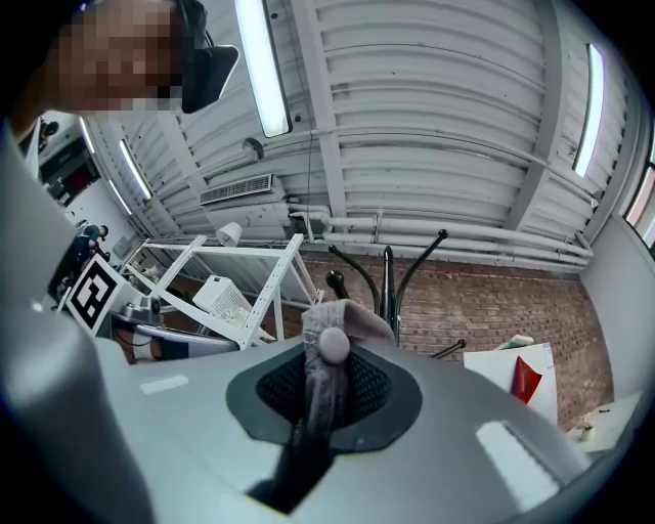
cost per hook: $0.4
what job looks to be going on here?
handling a cloth item by a coat rack
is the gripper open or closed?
looks closed on some fabric
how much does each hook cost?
each hook costs $0.4.
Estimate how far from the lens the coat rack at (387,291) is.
Roughly 343 mm.
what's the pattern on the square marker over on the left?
it's a blocky black and white pattern, like a printed tag.
